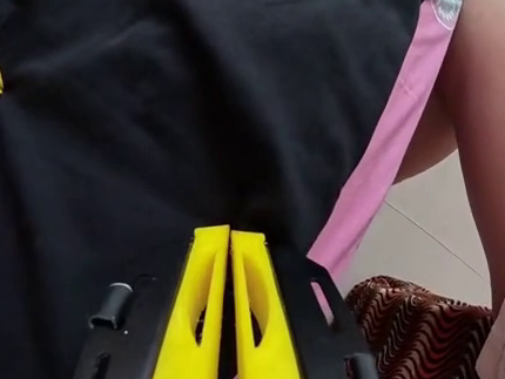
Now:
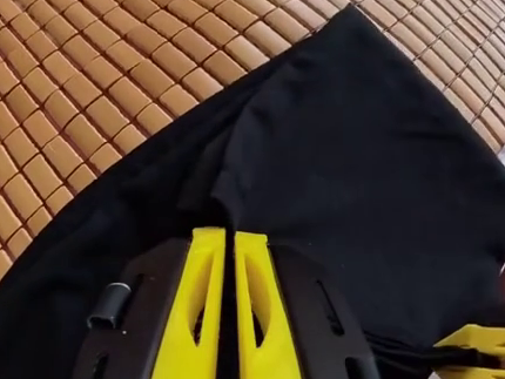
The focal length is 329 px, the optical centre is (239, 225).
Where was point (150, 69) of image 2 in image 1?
out of view
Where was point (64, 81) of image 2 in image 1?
out of view
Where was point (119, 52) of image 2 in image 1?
out of view
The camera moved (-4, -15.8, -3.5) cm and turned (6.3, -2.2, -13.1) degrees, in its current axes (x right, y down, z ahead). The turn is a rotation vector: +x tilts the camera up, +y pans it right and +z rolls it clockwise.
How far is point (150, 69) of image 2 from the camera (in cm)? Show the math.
Same point in image 1: out of view, so can't triangulate
Depth by eye ≈ 26.0 cm
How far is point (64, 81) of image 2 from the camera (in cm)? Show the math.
Same point in image 1: out of view, so can't triangulate
Depth by eye ≈ 25.9 cm
